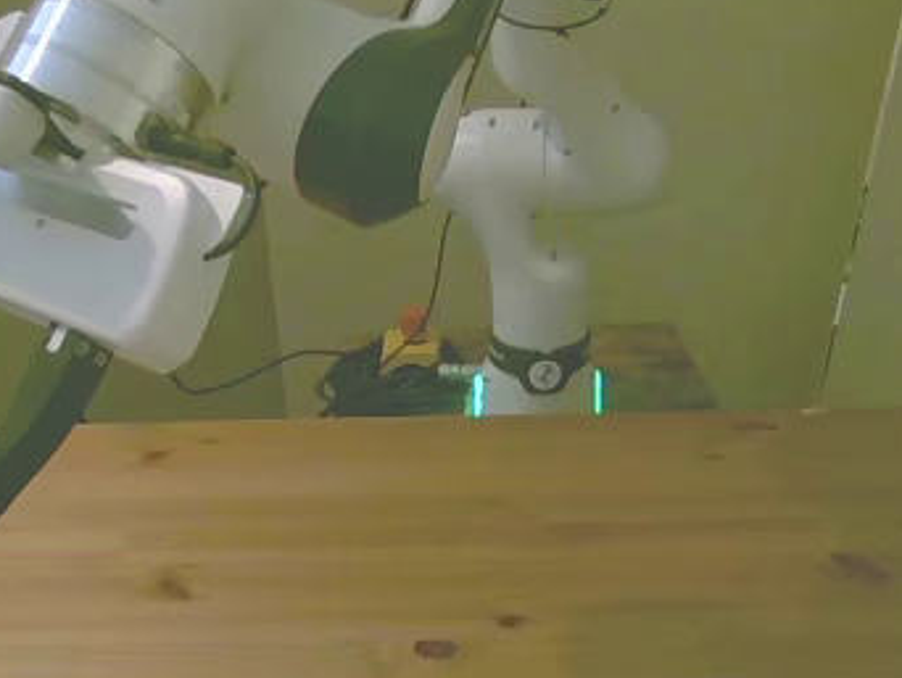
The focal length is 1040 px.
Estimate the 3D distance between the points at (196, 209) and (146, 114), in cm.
6.1
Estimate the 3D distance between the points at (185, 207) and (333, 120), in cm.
12.9
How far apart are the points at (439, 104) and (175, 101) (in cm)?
13.5
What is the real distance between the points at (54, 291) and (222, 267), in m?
0.067
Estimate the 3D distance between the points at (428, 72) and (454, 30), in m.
0.049
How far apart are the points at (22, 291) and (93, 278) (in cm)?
3.7
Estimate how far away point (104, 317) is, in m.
0.397
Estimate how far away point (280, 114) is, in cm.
50.2
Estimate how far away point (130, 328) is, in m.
0.391
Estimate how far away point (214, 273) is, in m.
0.411
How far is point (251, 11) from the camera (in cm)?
45.4
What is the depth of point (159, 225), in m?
0.398
